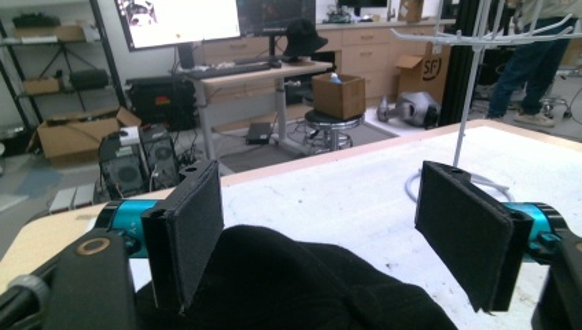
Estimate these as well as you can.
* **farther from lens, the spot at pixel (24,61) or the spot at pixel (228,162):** The spot at pixel (24,61).
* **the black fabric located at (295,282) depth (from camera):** 16 centimeters.
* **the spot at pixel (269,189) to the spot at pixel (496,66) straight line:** 382 centimeters.
